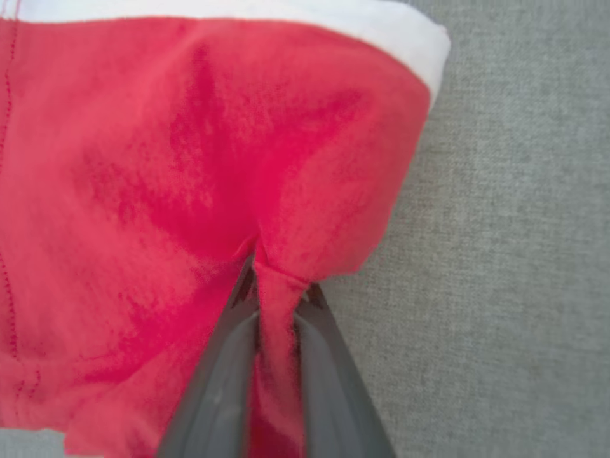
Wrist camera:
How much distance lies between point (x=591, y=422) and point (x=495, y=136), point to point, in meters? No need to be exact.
Approx. 0.09 m.
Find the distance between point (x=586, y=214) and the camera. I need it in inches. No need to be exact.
Approx. 4 in.
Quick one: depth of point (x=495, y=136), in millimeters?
Approx. 98 mm.
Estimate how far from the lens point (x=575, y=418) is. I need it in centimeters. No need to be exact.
Approx. 9 cm.
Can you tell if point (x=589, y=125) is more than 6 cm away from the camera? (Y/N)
Y.
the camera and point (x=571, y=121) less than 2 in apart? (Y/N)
N.
